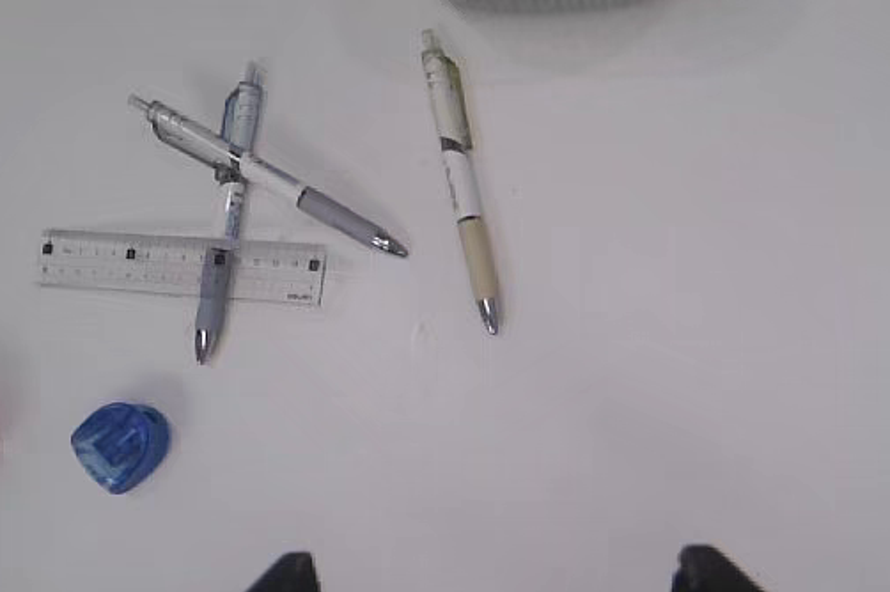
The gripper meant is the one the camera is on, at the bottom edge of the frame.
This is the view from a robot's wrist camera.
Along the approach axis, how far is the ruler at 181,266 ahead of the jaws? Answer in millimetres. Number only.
321
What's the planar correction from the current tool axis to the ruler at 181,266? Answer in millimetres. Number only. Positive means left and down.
[146, 49]
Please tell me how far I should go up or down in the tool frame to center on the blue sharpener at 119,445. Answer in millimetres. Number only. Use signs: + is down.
122
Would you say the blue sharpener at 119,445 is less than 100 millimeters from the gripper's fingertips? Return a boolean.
False
